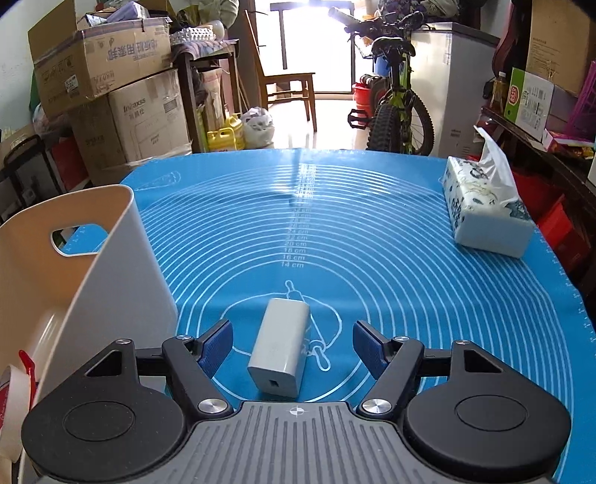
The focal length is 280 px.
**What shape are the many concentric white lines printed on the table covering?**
They are circles, one inside another.

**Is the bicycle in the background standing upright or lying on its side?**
Standing upright

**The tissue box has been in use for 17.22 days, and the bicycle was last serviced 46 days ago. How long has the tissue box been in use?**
17.22 days

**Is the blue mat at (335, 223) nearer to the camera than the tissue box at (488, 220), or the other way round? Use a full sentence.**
Weighing the tissue box at (488, 220) against the blue mat at (335, 223) for camera distance, the nearer is the tissue box.

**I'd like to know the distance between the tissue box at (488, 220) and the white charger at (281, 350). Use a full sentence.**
As the crow flies, the tissue box at (488, 220) to the white charger at (281, 350) is 9.2 in.

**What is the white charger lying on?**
The white charger is on the blue mat.

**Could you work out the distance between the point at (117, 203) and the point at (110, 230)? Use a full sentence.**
The distance from the point at (117, 203) to the point at (110, 230) is 1.2 in.

